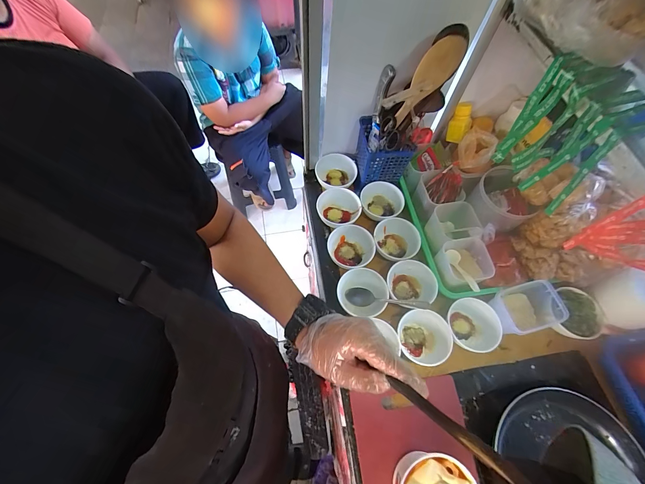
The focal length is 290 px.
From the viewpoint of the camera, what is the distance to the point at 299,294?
0.436 m

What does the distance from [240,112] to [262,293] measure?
928 millimetres

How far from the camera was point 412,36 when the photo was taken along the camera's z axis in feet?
1.935

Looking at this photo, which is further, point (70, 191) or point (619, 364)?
point (619, 364)

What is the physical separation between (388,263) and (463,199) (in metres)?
0.200

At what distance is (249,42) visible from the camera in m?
1.117

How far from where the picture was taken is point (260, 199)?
4.771 feet

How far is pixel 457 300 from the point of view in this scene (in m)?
0.532

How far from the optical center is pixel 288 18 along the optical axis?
1.755 m

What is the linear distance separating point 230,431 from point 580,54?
65.2cm

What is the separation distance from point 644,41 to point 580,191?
0.216 metres

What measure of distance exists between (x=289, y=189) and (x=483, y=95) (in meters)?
1.061

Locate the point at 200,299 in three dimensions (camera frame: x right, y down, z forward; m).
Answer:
(-0.110, 0.052, 0.261)

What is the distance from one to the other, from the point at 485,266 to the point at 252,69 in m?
1.085

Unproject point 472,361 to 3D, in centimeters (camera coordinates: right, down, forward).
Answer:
(27.2, 21.6, 52.8)

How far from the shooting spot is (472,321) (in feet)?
1.790

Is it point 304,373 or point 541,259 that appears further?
point 304,373

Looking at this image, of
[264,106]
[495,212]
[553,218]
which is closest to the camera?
[553,218]

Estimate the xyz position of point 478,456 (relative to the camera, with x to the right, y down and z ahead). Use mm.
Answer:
(127, 174, 236)

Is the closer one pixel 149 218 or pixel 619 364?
pixel 149 218

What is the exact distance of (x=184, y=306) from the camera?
24.1 cm

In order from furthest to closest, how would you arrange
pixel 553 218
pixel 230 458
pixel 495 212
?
1. pixel 495 212
2. pixel 553 218
3. pixel 230 458

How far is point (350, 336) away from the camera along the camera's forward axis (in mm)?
346
